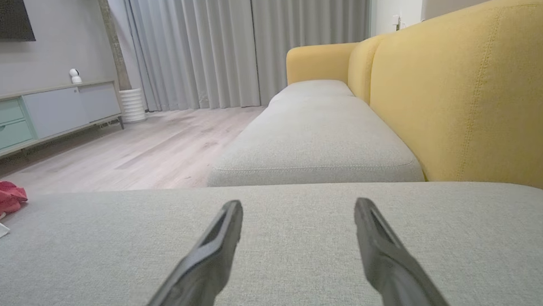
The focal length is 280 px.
nearer the camera? point x=312, y=288 or point x=103, y=126 -> point x=312, y=288
How much distance separates the camera from point x=478, y=292 in m? Number only. -> 0.22
How far from the camera would you say point x=93, y=21 is in m? Number only. -> 3.32
How far would I have to move to get from point x=103, y=126 to point x=250, y=110 in a straight line in m? Number only. -> 1.71
